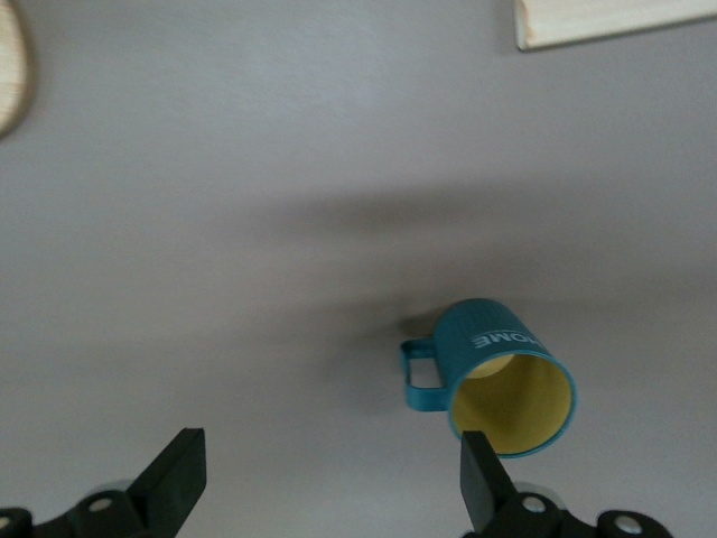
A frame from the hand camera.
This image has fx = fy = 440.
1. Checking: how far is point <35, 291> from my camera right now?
Roughly 34.6 cm from the viewpoint.
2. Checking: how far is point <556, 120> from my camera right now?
Roughly 31.0 cm from the viewpoint.
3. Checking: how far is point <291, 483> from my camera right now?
Roughly 40.8 cm from the viewpoint.
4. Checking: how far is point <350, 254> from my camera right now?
Roughly 34.0 cm from the viewpoint.
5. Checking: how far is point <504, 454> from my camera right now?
Roughly 29.0 cm from the viewpoint.
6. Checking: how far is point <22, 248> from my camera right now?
Roughly 33.5 cm from the viewpoint.
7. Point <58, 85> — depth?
Estimated at 30.0 cm.
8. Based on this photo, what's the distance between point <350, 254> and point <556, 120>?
The distance is about 17.9 cm.
